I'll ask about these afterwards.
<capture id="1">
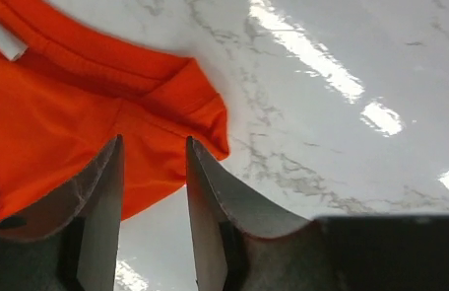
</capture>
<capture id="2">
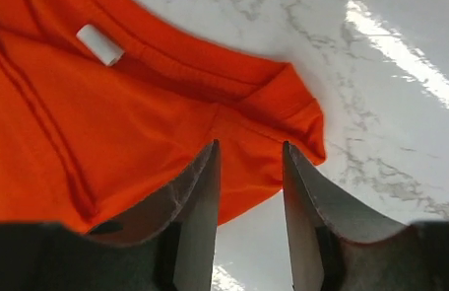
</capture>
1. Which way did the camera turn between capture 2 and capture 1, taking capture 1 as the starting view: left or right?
left
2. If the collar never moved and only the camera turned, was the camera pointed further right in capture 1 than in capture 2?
yes
